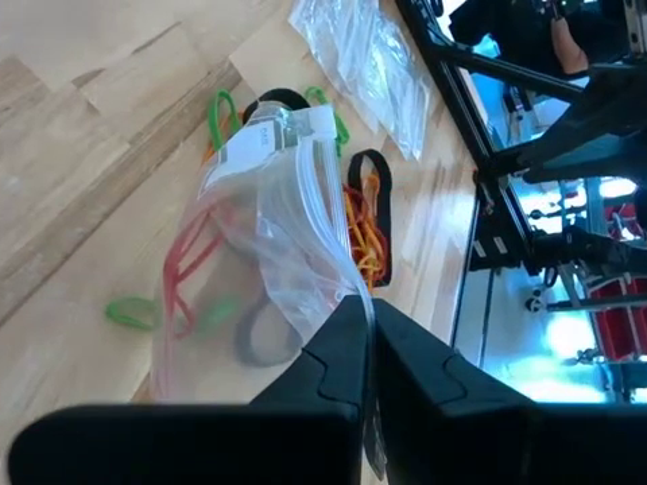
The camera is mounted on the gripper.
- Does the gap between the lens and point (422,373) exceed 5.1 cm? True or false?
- true
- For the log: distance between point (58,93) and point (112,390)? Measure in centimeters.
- ~15.8 cm
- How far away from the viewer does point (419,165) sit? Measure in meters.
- ~0.575 m
